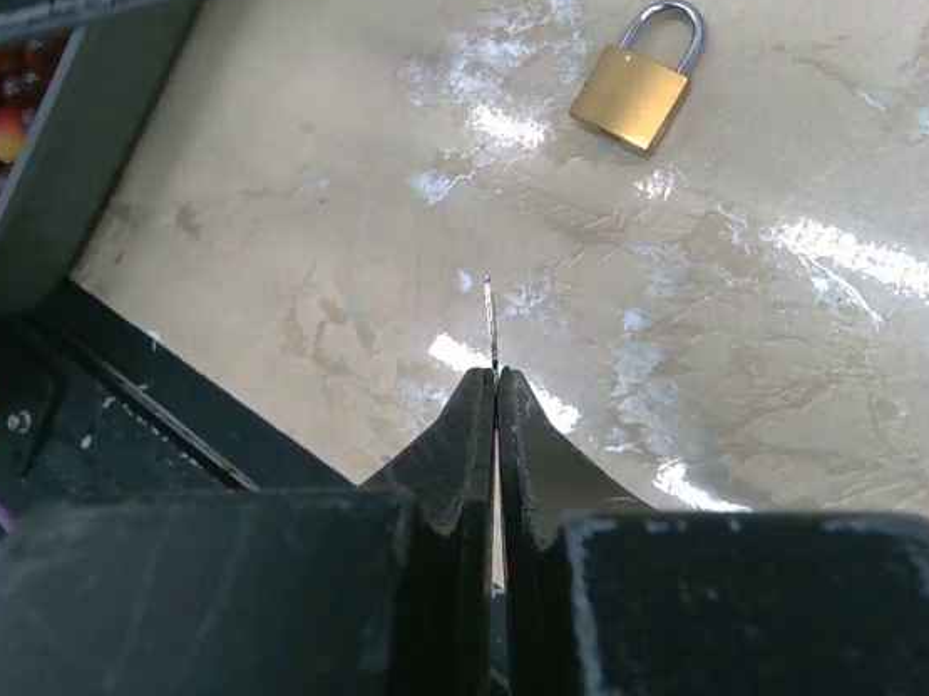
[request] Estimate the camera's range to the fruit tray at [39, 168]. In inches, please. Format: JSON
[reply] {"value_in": 13.4}
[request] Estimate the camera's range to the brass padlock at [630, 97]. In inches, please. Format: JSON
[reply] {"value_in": 9.8}
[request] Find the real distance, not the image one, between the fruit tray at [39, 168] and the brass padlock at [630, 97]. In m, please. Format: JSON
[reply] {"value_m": 0.306}
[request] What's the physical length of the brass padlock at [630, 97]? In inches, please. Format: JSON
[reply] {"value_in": 2.4}
